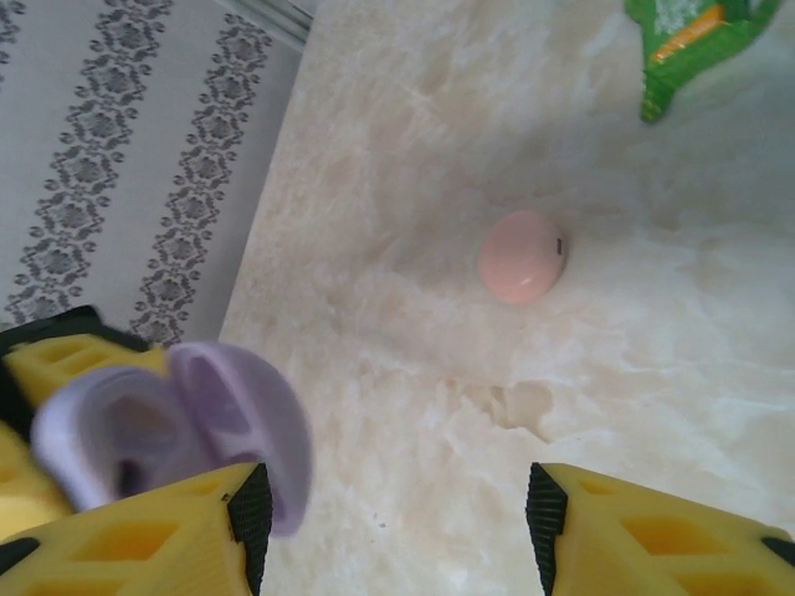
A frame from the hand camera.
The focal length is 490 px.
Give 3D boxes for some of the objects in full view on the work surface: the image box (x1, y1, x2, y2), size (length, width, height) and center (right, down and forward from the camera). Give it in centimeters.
pink round object: [478, 211, 565, 305], [4.5, 4.1, 2.1], [6.7, -2.0, 25.5] cm

